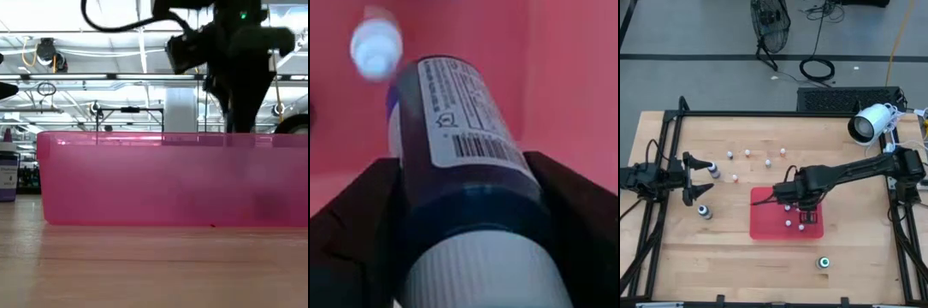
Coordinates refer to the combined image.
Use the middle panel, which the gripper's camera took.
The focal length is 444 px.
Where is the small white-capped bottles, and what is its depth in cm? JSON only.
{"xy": [377, 45], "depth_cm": 14.4}
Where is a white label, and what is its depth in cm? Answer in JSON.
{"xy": [453, 154], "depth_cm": 8.4}
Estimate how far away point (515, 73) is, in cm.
19.8
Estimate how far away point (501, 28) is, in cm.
19.0
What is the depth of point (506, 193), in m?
0.08
